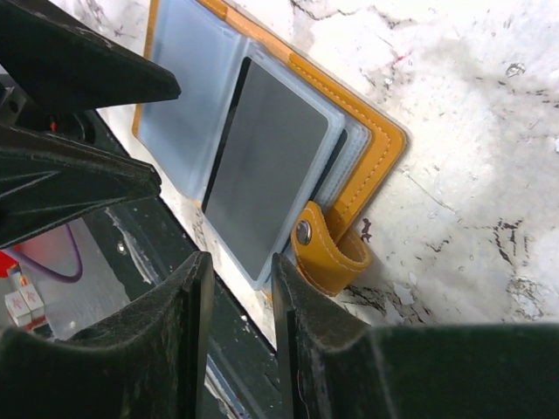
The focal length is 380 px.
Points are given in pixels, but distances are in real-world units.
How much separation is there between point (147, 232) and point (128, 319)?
0.711ft

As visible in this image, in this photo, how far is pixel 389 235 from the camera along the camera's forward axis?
0.138 m

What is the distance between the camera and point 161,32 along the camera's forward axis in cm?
19.5

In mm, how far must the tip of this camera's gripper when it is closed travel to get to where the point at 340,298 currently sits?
46

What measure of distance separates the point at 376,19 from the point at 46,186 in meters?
0.132

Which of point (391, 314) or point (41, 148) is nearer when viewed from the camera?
point (41, 148)

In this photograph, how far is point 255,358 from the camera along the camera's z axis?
0.709 feet

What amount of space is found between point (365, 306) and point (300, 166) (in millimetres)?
61

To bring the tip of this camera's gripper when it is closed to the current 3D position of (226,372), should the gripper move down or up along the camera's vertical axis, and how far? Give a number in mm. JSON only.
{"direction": "down", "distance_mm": 85}

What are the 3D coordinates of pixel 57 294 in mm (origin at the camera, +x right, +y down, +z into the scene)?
(-339, 130, 553)

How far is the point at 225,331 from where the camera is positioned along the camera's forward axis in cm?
23.3

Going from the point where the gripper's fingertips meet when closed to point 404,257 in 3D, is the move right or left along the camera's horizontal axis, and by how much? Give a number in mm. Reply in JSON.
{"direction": "right", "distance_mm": 59}

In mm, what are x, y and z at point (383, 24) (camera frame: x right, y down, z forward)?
(33, -60, 124)

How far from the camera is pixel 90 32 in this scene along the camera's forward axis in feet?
0.510

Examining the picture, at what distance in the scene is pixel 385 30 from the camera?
12.4 cm

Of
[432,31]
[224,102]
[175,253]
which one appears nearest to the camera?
[432,31]

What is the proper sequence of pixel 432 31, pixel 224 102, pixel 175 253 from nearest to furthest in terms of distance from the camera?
pixel 432 31
pixel 224 102
pixel 175 253

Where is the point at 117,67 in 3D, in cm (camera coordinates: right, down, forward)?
(-7.2, -6.3, 16.4)

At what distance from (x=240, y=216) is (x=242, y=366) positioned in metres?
0.104

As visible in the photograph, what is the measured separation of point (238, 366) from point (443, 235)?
158 mm

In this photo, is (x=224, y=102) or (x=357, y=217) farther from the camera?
(x=224, y=102)

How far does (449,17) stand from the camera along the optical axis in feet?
0.362

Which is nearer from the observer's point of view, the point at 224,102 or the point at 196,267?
the point at 196,267

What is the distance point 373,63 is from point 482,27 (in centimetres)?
3.3

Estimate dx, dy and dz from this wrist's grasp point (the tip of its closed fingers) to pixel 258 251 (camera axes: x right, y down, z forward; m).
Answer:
(0.006, 0.000, 0.024)

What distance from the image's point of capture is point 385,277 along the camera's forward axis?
0.143m

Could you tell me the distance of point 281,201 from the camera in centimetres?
15.5
